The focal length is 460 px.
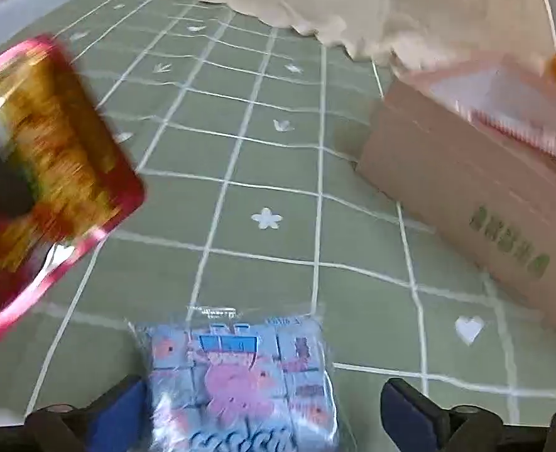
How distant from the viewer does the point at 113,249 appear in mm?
201

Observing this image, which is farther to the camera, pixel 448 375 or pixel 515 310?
pixel 515 310

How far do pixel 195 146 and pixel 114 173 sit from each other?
0.074 m

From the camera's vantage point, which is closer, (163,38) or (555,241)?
(555,241)

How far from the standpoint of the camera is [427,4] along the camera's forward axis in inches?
26.31

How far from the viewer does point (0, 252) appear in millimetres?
161

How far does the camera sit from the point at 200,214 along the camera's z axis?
0.228 meters

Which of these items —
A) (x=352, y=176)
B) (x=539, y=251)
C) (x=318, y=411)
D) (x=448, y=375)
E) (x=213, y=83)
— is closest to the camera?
(x=318, y=411)

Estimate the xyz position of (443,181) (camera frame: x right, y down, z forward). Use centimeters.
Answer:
(8.8, -2.5, 23.9)

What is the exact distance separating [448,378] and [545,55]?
61.8 centimetres

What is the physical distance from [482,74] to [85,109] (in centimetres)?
29.7

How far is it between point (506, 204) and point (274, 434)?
15.9 cm

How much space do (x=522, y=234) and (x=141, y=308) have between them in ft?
0.606

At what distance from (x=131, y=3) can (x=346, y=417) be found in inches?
18.42

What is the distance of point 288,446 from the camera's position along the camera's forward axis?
0.141 m

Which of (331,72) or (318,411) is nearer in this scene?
(318,411)

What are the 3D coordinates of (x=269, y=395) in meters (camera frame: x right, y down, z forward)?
(-0.003, 0.057, 0.151)

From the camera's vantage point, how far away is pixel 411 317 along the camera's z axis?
20.4cm

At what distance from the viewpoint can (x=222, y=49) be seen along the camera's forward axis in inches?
15.18

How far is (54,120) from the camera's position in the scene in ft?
0.593

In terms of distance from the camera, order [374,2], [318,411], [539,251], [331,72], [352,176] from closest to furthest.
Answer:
[318,411], [539,251], [352,176], [331,72], [374,2]

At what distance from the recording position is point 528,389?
185 mm

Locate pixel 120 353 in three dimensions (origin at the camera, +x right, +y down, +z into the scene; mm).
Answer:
(-59, 47, 165)
